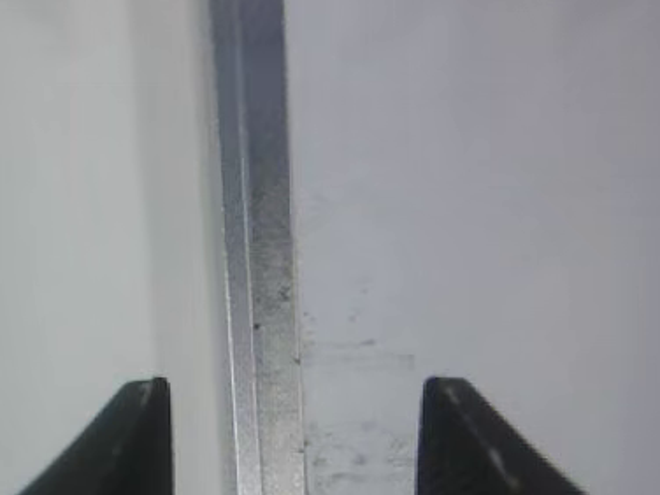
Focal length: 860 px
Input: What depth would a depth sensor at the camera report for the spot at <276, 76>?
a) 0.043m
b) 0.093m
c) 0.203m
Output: c
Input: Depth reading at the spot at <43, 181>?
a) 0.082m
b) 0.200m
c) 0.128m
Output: b
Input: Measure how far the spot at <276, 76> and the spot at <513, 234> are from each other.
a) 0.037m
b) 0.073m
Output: b
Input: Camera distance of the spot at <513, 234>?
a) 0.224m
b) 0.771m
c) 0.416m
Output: a
